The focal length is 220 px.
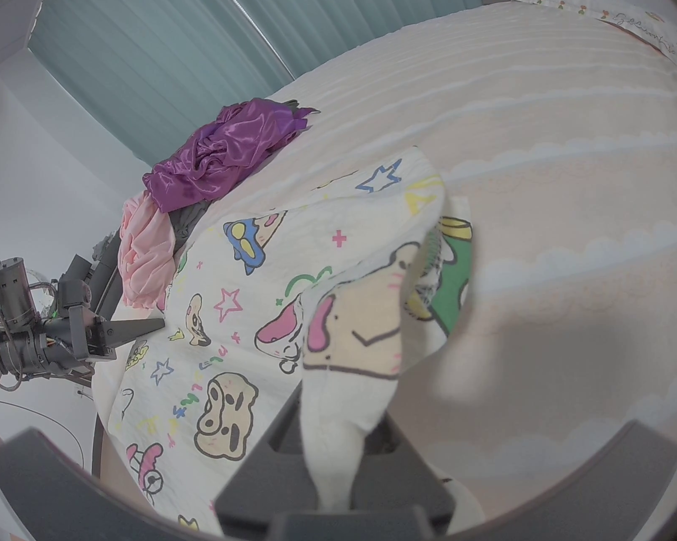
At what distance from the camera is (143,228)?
0.916 ft

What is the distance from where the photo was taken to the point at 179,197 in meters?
0.318

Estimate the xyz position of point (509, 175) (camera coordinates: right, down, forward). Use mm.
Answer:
(105, -56, 106)

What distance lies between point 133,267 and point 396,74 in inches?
20.11

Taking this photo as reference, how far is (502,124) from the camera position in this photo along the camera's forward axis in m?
0.124

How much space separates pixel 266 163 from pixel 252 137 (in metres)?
0.051

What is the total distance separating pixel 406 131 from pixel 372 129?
0.154 ft

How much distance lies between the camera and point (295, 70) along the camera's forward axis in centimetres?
101.1

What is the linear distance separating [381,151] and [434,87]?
133mm

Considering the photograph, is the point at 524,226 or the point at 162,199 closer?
the point at 524,226

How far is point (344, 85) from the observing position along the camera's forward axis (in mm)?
363

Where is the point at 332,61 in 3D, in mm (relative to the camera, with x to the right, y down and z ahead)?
(-15, -903, 704)

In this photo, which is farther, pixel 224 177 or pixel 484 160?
pixel 224 177

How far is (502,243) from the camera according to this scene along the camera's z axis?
93 millimetres

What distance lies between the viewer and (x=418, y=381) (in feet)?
0.280

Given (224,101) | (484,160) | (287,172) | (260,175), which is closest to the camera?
(484,160)

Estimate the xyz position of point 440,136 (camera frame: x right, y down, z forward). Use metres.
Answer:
(0.085, -0.108, 0.150)

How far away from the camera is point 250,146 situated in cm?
29.0

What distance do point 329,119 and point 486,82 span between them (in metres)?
0.218

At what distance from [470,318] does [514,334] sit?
0.067 ft

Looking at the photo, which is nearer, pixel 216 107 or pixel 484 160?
pixel 484 160

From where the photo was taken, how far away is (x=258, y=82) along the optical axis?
3.434 ft

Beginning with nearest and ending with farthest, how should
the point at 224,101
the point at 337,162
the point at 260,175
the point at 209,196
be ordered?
the point at 337,162, the point at 260,175, the point at 209,196, the point at 224,101
